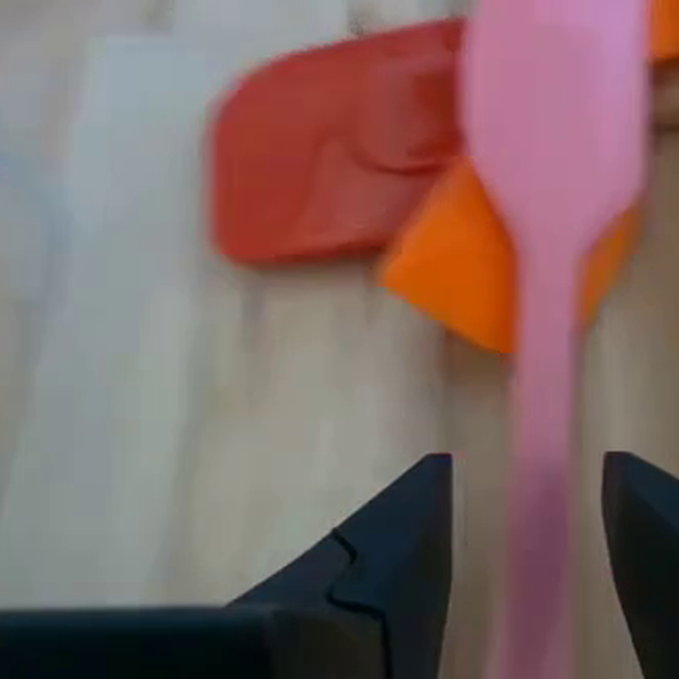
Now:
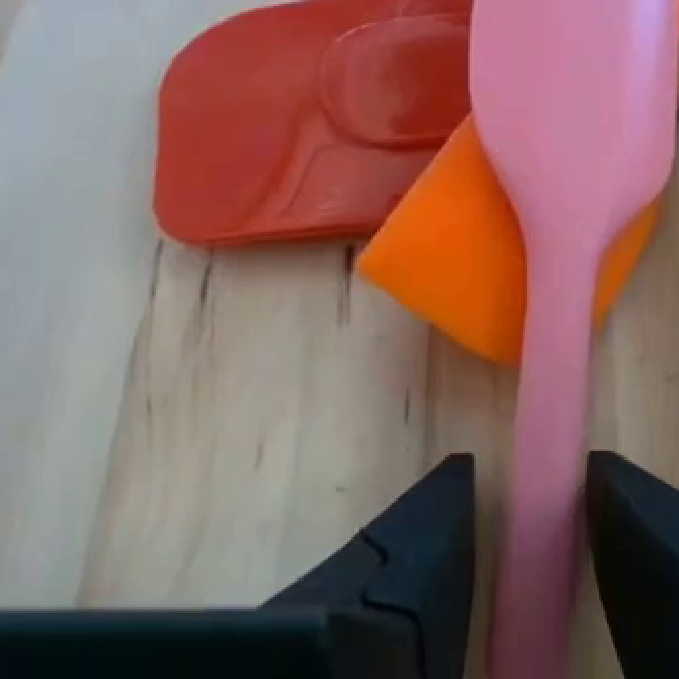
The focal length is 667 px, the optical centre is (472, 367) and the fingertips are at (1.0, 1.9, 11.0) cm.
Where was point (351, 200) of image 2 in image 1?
[373, 219]
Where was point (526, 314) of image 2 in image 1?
[520, 314]
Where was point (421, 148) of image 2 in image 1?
[433, 172]
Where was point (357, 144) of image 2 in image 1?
[379, 171]
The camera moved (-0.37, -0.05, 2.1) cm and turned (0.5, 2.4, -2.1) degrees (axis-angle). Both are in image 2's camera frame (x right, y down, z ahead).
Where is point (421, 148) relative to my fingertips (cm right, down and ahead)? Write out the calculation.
In image 1: (433, 172)
Lens distortion: small
Corrected for the turn = (433, 172) rotated by (-0.5, -2.4, 2.1) degrees = (412, 176)
Disparity in y = 176 − 148 = 28 px
Pixels from centre = 176 − 367 = -191 px
Depth = (focal length × move down − pixels from centre × move ahead) / disparity = (667 × (-0.05) − (-191) × 2.1) / 28 = (-33.35 − (-401.1)) / 28 = 367.75 / 28 = 13.1 cm
Right of the camera = (x − centre x) × depth / focal length = (421 − 472) × 13.1 / 667 = -1.0 cm
Down from the camera = (y − centre y) × depth / focal length = (148 − 367) × 13.1 / 667 = -4.3 cm
Offset = (right, down, depth) − fingertips = (-1.0, -4.3, 13.1) − (1.0, 1.9, 11.0) = (-2.0, -6.2, 2.1) cm
Would closing now pinch that exact spot? no
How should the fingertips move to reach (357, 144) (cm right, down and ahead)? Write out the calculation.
In image 1: (379, 171)
Lens distortion: small
Corrected for the turn = (379, 171) rotated by (-0.5, -2.4, 2.1) degrees = (358, 172)
Disparity in y = 172 − 144 = 28 px
Pixels from centre = 172 − 367 = -195 px
Depth = (focal length × move down − pixels from centre × move ahead) / disparity = (667 × (-0.05) − (-195) × 2.1) / 28 = (-33.35 − (-409.5)) / 28 = 376.15 / 28 = 13.4 cm
Right of the camera = (x − centre x) × depth / focal length = (357 − 472) × 13.4 / 667 = -2.3 cm
Down from the camera = (y − centre y) × depth / focal length = (144 − 367) × 13.4 / 667 = -4.5 cm
Offset = (right, down, depth) − fingertips = (-2.3, -4.5, 13.4) − (1.0, 1.9, 11.0) = (-3.3, -6.4, 2.4) cm
Would closing now pinch that exact spot? no
